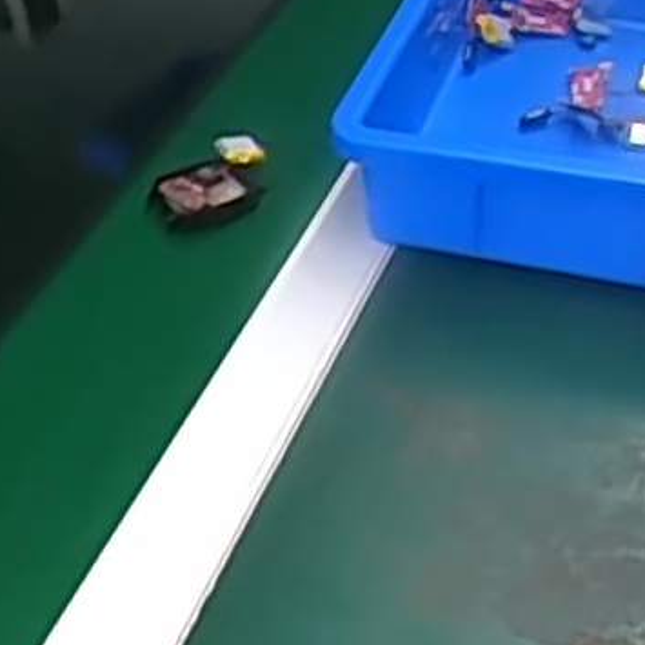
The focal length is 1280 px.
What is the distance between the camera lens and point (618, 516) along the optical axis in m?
0.446

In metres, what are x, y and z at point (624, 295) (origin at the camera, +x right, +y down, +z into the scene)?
(0.126, -0.011, 0.532)

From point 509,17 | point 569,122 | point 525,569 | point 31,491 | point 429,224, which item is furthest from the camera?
point 509,17

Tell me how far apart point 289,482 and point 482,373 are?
0.095 m

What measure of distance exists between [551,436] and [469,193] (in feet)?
0.348

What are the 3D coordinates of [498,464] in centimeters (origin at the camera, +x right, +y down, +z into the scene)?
(6.4, 5.1, 46.6)

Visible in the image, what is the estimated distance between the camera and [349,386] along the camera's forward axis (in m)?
0.490

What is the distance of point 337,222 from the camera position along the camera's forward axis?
55.9cm

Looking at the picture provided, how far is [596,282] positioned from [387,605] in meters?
0.185

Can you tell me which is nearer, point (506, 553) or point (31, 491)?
point (506, 553)

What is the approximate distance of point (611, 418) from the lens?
0.479 metres

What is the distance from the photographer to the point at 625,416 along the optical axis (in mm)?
480

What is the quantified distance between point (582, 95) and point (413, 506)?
272 mm

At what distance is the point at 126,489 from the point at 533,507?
0.152m

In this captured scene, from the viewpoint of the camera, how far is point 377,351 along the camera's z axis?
19.86 inches

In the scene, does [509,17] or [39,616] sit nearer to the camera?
[39,616]

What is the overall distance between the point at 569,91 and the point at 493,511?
271 millimetres

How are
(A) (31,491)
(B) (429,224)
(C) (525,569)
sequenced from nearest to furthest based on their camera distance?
(C) (525,569), (A) (31,491), (B) (429,224)

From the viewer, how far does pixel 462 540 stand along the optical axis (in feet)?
1.445

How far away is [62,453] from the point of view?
1.642ft

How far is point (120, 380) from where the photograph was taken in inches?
20.80

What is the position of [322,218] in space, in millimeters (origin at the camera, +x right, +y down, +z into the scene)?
(0, -45, 562)

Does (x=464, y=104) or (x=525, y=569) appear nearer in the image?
(x=525, y=569)
